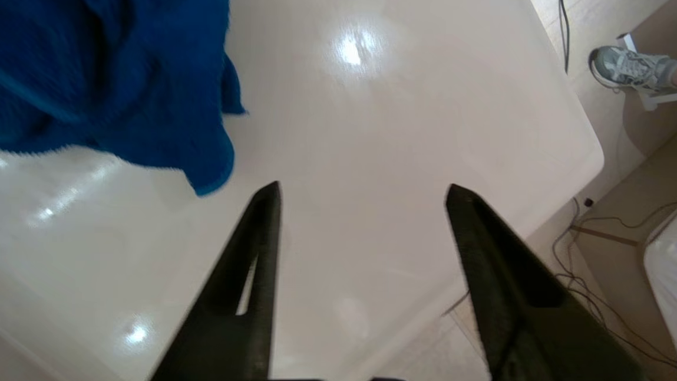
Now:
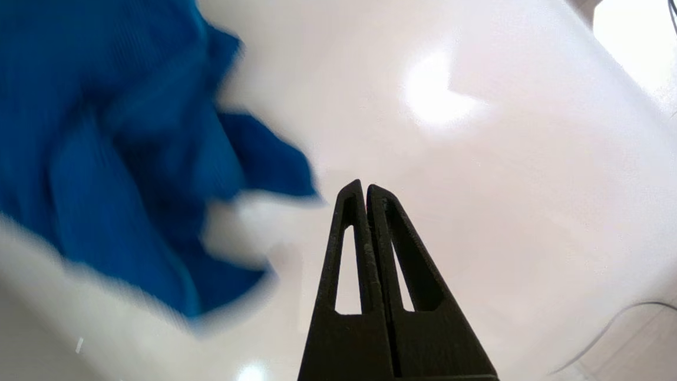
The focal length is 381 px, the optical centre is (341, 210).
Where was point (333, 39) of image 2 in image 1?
out of view
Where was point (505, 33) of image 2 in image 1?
out of view
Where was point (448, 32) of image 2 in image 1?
out of view
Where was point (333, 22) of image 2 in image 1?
out of view
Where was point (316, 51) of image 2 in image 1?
out of view
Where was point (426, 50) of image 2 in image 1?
out of view
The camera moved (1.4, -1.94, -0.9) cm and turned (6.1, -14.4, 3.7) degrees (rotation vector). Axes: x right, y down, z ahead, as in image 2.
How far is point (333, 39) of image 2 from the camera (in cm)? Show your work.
In image 1: out of view, so can't triangulate
Estimated depth ≈ 23.3 cm
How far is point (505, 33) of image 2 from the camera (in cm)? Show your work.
In image 1: out of view, so can't triangulate
Estimated depth ≈ 23.3 cm
